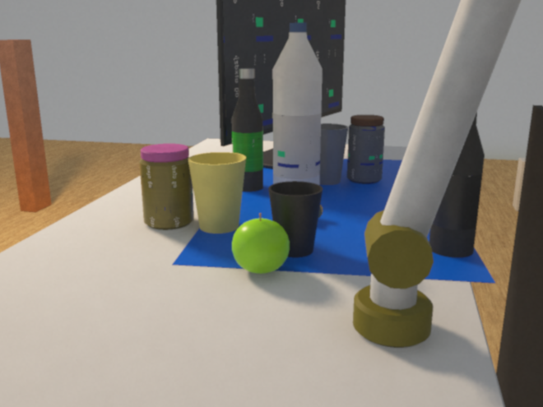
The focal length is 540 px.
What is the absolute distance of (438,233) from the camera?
29.11 inches

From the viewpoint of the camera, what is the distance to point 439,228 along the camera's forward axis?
737mm

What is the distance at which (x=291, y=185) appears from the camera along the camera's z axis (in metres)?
0.767

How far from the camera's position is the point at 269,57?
1139 mm

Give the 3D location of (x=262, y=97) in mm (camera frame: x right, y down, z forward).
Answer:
(-19, -226, 1142)

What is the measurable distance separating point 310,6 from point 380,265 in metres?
0.913

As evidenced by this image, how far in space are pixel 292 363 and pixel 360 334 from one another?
0.083 meters

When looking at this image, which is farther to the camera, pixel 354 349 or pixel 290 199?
pixel 290 199

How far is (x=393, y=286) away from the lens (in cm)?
51.4

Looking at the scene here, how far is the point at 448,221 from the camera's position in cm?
72.5

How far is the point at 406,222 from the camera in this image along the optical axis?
19.85 inches

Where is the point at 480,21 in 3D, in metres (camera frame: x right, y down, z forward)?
(0.173, -0.150, 0.445)

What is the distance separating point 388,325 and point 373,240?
84mm

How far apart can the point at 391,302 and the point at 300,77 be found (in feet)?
1.657

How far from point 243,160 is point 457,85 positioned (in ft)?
1.310

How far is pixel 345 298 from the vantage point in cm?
62.6

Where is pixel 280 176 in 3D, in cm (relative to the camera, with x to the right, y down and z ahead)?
(1.6, -5.0, 98.7)

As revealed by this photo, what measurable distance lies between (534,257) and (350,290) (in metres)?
0.801

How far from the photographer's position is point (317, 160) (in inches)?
38.78
